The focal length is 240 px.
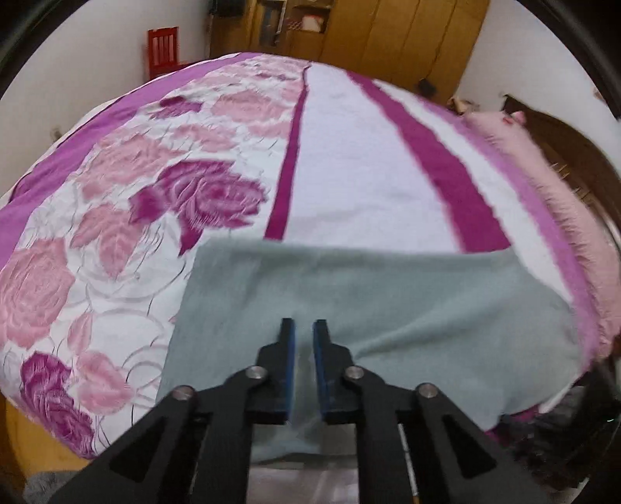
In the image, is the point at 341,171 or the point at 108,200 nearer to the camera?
the point at 108,200

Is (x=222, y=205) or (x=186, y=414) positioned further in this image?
(x=222, y=205)

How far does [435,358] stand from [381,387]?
9.6 centimetres

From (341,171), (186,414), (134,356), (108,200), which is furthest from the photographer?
(341,171)

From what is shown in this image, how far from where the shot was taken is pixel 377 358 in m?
0.126

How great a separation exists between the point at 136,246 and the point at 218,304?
0.085m

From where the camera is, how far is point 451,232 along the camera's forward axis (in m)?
0.253

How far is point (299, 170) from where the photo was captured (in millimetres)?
246

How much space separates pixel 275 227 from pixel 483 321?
0.664 feet

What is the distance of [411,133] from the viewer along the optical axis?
1.484ft

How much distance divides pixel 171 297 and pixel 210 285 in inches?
1.12

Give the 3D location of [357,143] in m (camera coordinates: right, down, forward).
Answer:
(0.088, -0.187, 0.326)

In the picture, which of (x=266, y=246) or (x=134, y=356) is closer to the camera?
(x=134, y=356)

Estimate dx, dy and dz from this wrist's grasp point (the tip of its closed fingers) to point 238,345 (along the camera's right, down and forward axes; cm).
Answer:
(-3.5, 1.1, -0.4)

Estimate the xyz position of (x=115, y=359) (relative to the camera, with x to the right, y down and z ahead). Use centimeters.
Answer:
(-11.5, 5.9, 10.6)

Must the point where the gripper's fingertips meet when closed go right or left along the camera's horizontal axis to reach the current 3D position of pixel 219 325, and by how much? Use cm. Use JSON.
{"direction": "left", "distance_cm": 4.7}

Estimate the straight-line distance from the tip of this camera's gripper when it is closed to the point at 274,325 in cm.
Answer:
1.9

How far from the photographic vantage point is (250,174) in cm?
22.4

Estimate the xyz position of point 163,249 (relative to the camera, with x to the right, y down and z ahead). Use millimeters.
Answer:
(-100, -12, 155)

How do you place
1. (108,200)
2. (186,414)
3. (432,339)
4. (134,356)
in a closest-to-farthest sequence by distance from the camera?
(186,414) → (134,356) → (432,339) → (108,200)

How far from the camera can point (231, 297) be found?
14.4 centimetres

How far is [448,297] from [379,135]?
0.346 m

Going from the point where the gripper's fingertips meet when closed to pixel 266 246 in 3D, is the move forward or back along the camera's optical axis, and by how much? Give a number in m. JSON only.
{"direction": "forward", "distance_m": 0.033}

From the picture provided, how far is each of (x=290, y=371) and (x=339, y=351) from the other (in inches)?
0.88

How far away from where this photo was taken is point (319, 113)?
1.233 ft

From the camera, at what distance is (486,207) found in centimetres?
33.9

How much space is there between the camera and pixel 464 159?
476 millimetres
